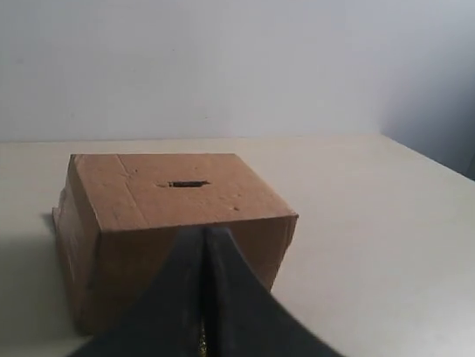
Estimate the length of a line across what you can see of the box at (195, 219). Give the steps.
Actual size ≈ 22.5 cm
Opposite edges: (57, 250), (282, 200)
Apparent size = sqrt((282 - 57)^2 + (250 - 200)^2) = 230 px
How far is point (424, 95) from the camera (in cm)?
104.6
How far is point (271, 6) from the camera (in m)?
0.741
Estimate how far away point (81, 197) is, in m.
0.374
